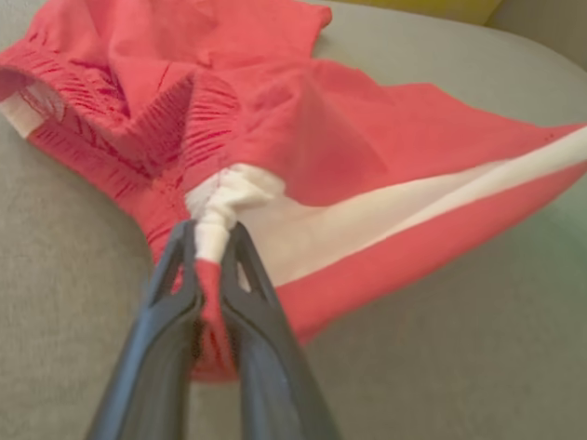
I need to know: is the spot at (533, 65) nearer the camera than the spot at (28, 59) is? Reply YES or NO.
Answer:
NO
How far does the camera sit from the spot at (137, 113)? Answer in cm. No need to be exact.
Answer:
Close to 16 cm.
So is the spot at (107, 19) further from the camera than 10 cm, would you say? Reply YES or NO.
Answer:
YES
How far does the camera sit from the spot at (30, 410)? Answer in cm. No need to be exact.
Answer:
About 13 cm from the camera.
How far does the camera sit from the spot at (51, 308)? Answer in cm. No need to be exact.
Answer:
Maybe 15 cm.
